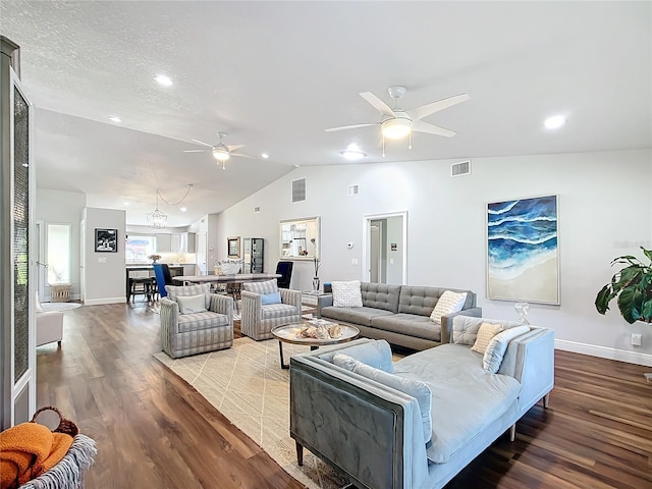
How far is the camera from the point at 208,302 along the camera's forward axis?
4992 millimetres

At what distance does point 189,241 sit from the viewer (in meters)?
14.1

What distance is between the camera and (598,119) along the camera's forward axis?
10.7 ft

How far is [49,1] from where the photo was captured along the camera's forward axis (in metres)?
2.26

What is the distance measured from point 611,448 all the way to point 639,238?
9.58 ft

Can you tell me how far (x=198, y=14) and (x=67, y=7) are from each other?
3.14 feet

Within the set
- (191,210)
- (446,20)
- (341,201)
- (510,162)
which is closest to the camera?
(446,20)

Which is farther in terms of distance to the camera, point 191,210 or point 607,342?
point 191,210

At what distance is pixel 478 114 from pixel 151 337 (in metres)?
5.54

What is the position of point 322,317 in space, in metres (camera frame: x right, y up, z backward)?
(-0.06, -1.20, -5.44)

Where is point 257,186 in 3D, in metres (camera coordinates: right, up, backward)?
(-2.09, 1.75, -10.09)

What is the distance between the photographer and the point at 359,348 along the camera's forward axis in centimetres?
230

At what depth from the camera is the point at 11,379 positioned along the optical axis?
158 cm

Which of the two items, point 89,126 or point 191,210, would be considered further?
point 191,210

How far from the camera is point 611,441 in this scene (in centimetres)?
248

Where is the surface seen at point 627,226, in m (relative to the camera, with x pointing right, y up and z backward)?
(3.79, 0.22, -4.17)

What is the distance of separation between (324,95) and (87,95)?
2.96 m

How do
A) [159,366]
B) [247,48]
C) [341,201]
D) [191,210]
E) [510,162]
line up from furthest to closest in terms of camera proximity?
1. [191,210]
2. [341,201]
3. [510,162]
4. [159,366]
5. [247,48]

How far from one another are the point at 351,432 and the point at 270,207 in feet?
28.5

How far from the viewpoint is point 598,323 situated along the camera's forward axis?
437 centimetres

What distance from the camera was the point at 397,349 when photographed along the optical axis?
4621 millimetres

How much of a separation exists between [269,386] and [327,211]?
523 centimetres

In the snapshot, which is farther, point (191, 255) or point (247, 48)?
point (191, 255)
